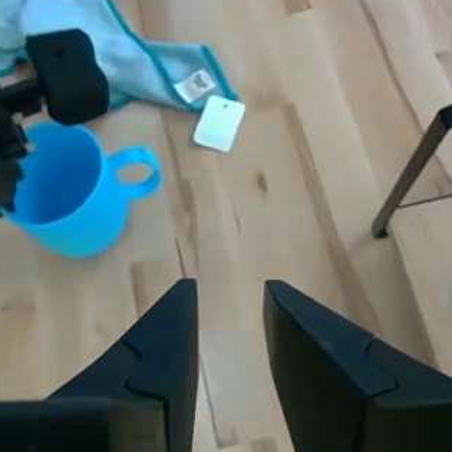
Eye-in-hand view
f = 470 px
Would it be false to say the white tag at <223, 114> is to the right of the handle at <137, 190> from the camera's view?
No
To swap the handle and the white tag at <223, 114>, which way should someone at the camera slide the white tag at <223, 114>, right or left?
Left
